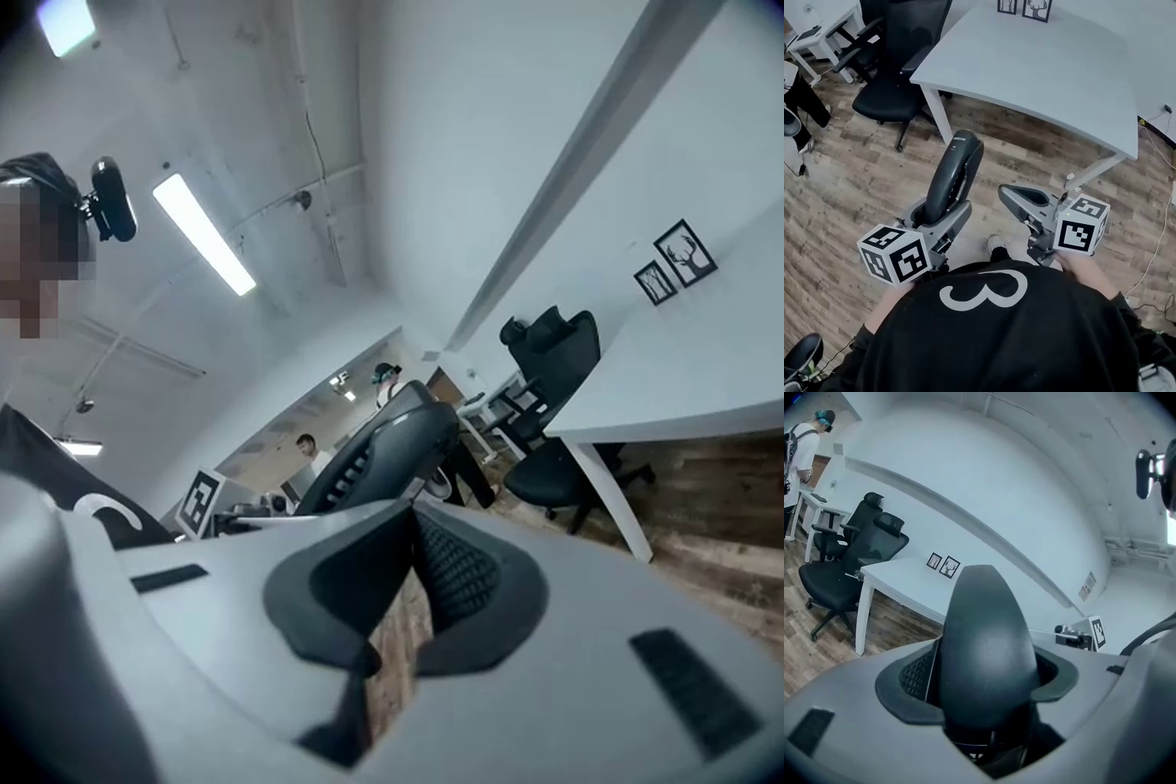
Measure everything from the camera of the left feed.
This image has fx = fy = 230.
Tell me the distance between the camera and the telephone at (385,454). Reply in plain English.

The camera is 15.6 cm from the telephone at (385,454).

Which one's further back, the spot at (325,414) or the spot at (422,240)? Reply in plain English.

The spot at (325,414) is farther.

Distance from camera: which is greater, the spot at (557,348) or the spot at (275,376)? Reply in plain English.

It would be the spot at (275,376).

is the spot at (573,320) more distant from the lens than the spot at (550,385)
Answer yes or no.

No

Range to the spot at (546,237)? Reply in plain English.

Maybe 100.8 cm.

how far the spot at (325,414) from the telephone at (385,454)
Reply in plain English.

I get 476.6 cm.

